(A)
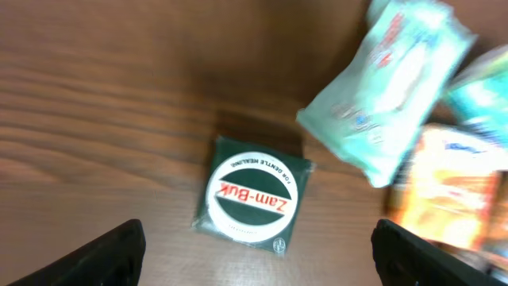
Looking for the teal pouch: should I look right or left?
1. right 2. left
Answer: 1.
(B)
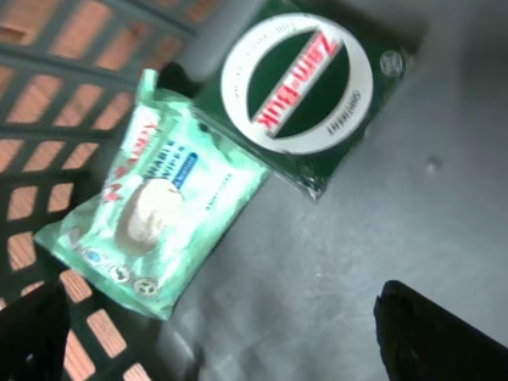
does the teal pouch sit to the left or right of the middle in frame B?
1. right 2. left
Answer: 2.
